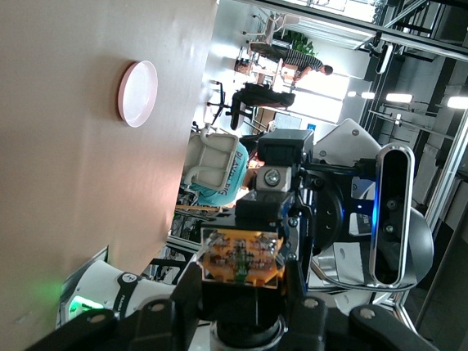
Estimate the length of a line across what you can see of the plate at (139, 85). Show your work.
True size ~ 18.1 cm
Opposite edges: (131, 126), (144, 60)
Size in pixels = sqrt((144 - 131)**2 + (126 - 60)**2) = 67 px
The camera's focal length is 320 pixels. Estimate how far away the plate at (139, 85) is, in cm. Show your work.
Distance from the camera = focal length * true size / size in pixels = 320 * 18.1 / 67 = 86.4 cm
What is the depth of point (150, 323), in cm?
10.6
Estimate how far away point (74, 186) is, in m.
0.702
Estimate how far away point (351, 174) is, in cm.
24.1
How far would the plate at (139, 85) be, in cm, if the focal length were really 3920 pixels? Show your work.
Distance from the camera = focal length * true size / size in pixels = 3920 * 18.1 / 67 = 1059.0 cm
